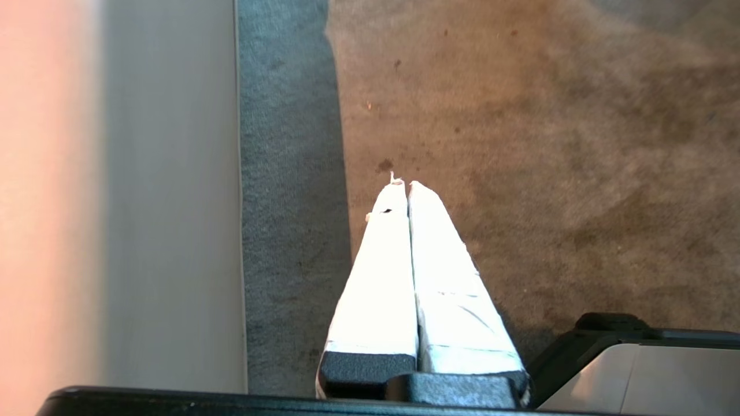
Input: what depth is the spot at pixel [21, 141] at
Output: Its depth is about 19.5 centimetres.
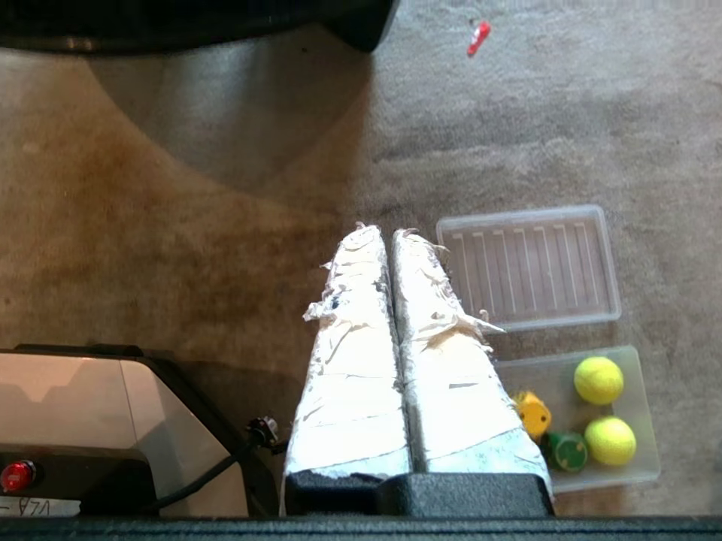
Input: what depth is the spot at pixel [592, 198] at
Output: Its depth is about 78.3 centimetres.
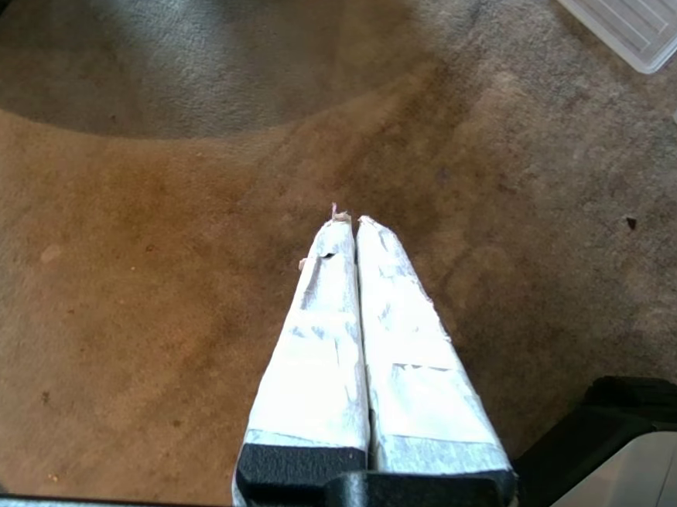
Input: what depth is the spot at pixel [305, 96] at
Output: Its depth is about 60.3 centimetres.
